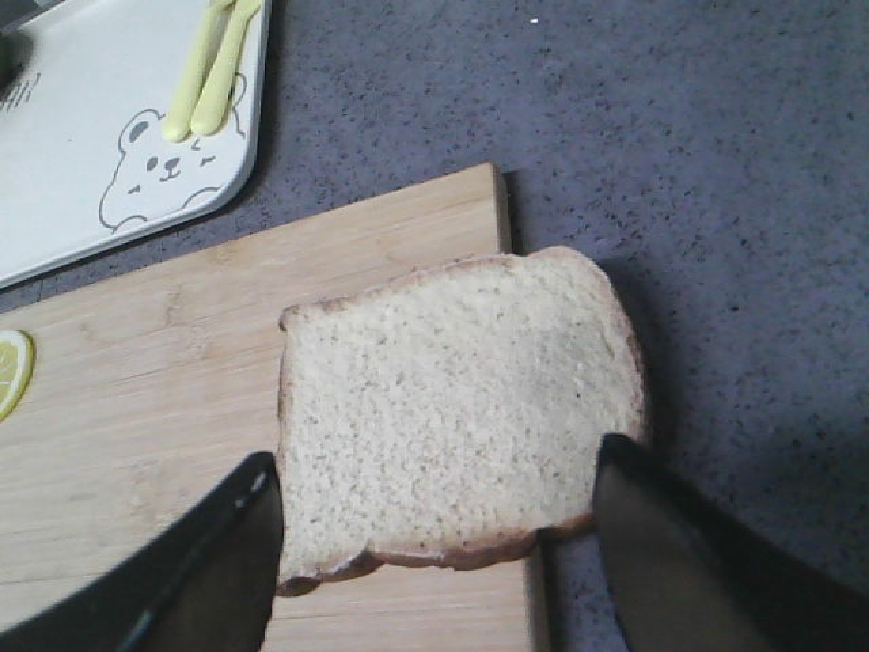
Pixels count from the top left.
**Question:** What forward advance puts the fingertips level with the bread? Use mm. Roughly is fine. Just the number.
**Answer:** 111

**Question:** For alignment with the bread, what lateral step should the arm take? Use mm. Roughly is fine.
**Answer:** right by 5

